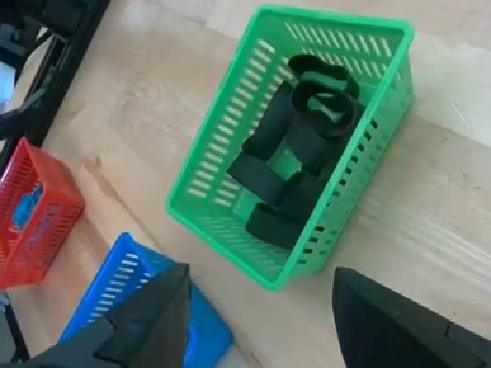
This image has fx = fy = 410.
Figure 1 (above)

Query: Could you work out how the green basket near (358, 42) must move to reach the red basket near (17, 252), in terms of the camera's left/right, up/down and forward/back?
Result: left 300 mm, then down 140 mm, then forward 206 mm
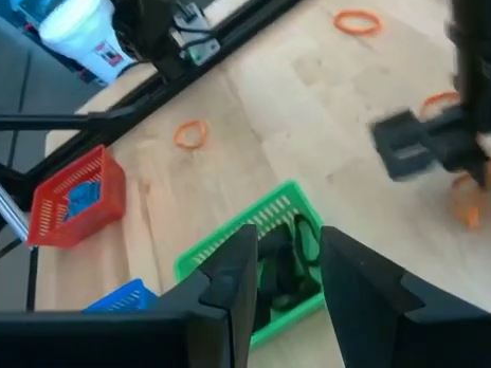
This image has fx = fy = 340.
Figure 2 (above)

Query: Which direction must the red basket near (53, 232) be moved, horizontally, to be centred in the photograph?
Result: right
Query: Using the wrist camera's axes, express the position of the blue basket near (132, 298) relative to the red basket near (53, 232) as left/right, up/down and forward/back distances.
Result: right 151 mm, then down 57 mm, then back 107 mm
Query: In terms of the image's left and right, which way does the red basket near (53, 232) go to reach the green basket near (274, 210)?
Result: right
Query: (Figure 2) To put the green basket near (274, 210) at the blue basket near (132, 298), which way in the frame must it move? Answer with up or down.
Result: down
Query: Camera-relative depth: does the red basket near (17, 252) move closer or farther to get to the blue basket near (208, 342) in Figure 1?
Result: closer
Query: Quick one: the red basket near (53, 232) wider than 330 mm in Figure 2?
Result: no
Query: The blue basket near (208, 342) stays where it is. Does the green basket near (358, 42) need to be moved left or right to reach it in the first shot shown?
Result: left
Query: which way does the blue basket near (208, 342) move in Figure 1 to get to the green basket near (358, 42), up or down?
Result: up
